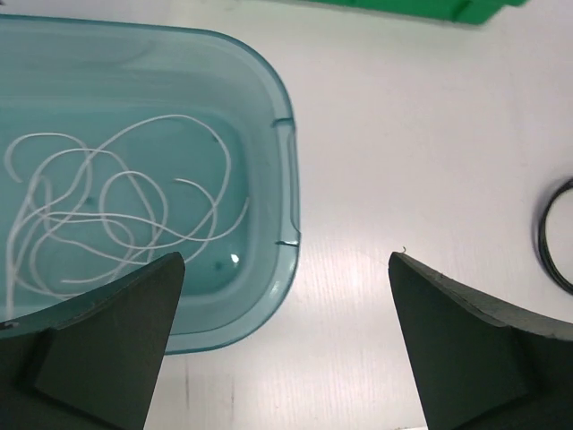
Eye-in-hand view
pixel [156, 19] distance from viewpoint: 36 cm.
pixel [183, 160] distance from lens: 35 cm.
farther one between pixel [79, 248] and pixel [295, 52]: Pixel [295, 52].
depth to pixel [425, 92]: 40 cm.
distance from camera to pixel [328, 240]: 36 cm.
